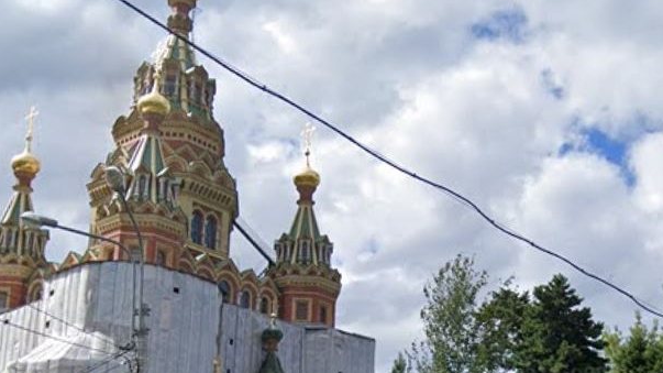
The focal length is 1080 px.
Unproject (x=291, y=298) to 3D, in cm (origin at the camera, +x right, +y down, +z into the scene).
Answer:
(-220, 613, 5917)

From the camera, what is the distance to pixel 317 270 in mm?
59563

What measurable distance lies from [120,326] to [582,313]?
78.8 feet

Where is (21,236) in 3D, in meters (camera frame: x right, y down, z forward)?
(-16.89, 2.73, 57.48)

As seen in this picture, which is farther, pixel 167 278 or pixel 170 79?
pixel 170 79

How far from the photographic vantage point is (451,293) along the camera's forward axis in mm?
25946

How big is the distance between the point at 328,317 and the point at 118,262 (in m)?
15.0

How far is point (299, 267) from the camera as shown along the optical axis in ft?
195

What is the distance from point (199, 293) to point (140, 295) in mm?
34194

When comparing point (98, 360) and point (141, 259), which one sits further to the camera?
point (98, 360)

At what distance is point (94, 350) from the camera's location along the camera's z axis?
46.3 metres

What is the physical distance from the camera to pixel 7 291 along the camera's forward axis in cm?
5614

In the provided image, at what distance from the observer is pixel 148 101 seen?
56281 mm

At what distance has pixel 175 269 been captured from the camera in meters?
50.3

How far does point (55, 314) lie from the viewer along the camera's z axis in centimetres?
4894

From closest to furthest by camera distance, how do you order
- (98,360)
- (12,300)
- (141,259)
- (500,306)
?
(141,259) < (500,306) < (98,360) < (12,300)

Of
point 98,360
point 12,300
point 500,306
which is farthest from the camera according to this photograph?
point 12,300

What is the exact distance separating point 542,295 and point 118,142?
34.2 m

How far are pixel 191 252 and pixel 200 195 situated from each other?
4.08m

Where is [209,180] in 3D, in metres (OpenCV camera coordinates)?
(-6.57, -0.28, 57.60)

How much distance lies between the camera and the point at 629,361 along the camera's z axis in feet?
103

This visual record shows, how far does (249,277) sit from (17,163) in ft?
49.5

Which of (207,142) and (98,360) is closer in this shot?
(98,360)
